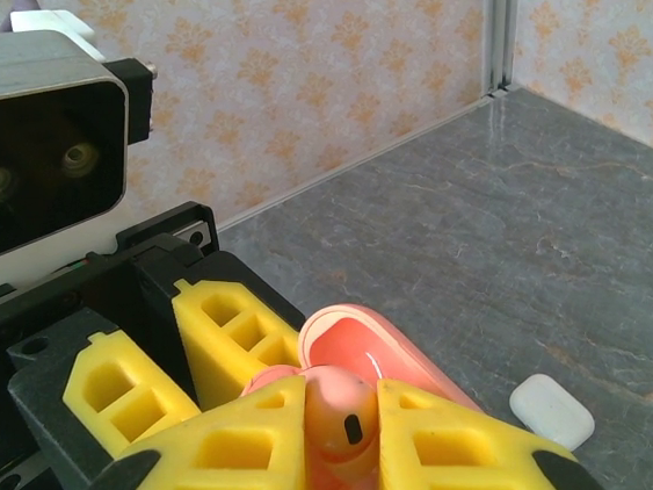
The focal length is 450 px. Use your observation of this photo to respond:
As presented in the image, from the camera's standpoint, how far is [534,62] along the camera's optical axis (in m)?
0.71

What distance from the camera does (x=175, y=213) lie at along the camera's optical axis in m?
0.17

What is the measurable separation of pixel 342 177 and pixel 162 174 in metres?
0.25

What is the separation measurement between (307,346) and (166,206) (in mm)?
613

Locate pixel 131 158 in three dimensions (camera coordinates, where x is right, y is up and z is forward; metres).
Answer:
(-0.258, 0.115, 0.607)

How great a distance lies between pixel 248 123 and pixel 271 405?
2.010ft

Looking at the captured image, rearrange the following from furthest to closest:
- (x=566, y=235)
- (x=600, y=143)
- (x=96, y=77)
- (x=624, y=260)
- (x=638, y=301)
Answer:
(x=600, y=143)
(x=566, y=235)
(x=624, y=260)
(x=638, y=301)
(x=96, y=77)

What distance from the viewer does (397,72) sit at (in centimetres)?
70.8

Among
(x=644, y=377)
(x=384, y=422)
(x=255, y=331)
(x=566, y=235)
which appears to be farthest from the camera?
(x=566, y=235)

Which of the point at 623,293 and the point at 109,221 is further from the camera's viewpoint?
the point at 623,293

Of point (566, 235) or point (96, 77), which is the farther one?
point (566, 235)

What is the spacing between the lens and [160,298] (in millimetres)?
133

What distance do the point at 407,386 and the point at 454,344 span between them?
0.37 m

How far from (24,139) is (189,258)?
58 mm

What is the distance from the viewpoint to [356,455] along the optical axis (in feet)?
0.27

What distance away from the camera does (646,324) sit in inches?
15.91

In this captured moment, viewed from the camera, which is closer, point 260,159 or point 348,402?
point 348,402

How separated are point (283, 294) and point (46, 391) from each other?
0.43m

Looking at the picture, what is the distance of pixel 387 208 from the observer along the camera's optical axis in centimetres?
59.1

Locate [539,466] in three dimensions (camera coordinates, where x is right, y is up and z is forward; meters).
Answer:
(0.028, -0.029, 0.060)

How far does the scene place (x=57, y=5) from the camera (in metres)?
0.48

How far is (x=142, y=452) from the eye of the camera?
6.6 cm

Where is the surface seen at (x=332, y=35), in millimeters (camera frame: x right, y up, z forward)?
(8, 294, 626)
